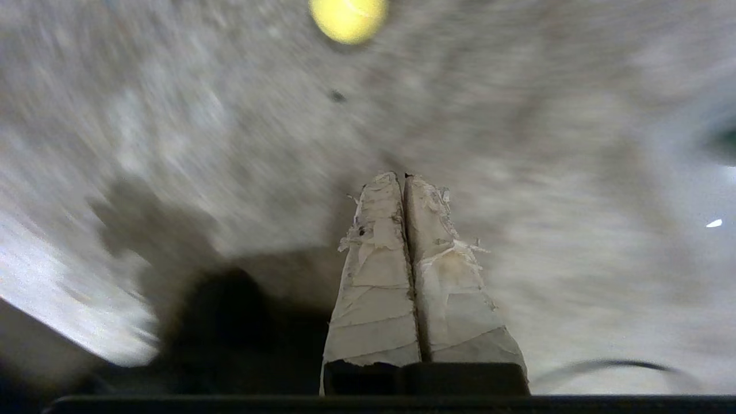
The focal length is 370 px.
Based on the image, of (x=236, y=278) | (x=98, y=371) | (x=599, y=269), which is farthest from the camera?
(x=98, y=371)

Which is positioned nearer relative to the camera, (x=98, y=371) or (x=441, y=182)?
(x=441, y=182)

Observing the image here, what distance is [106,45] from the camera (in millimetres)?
405

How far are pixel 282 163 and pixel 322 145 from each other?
5.9 cm

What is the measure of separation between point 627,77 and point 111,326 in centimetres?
84.9

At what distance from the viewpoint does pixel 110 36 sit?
1.311ft

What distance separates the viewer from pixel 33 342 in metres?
0.713

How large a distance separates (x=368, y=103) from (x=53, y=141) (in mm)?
415

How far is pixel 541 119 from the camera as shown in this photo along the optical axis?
0.396 m

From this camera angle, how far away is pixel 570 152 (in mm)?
411

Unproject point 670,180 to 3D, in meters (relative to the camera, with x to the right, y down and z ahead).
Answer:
(0.341, -0.034, 0.415)

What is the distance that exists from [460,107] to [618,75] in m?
0.156

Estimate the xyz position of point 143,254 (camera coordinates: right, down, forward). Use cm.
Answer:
(-34.6, 6.7, 56.3)

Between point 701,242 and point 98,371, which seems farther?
point 98,371

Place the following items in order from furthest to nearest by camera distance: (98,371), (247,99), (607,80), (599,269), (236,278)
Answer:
(98,371)
(236,278)
(599,269)
(247,99)
(607,80)

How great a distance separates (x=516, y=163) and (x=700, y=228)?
0.244 metres

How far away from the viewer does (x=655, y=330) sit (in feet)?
1.760

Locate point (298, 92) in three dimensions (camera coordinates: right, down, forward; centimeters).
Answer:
(-7.9, -13.1, 41.0)

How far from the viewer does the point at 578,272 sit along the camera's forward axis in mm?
495

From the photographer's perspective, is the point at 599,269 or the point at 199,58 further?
the point at 599,269

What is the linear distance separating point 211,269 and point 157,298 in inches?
5.23

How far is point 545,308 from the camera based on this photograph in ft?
1.750

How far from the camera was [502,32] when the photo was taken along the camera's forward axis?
357mm
